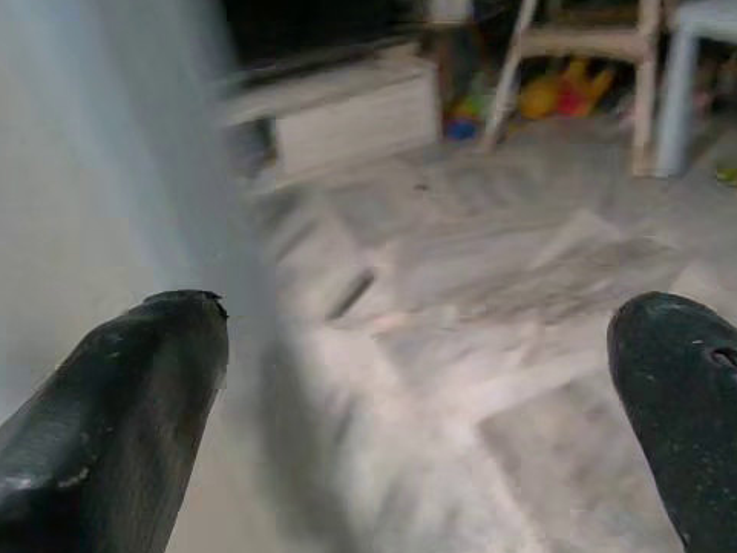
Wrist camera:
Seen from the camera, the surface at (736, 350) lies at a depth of three inches.
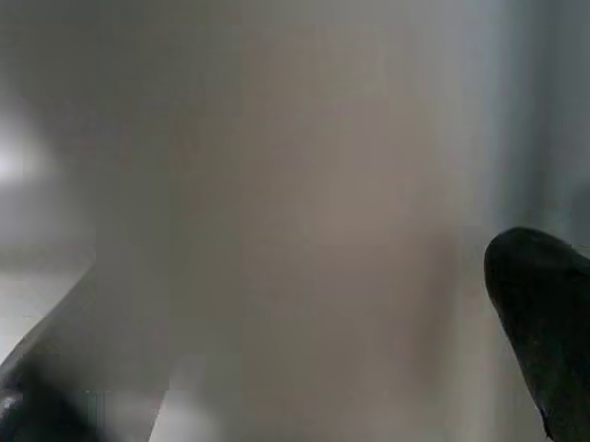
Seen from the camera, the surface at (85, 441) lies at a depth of three inches.
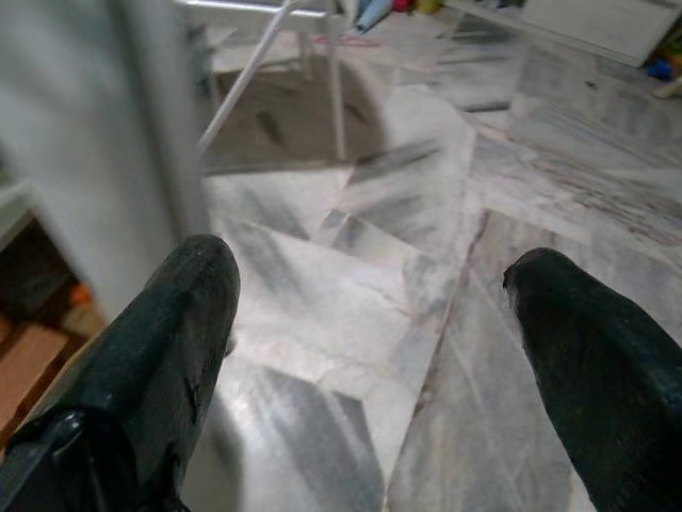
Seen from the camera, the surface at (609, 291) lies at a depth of three inches.
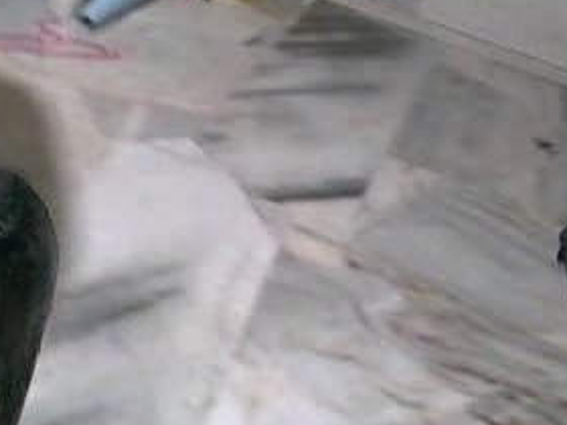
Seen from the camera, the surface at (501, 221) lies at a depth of fifty-six inches.
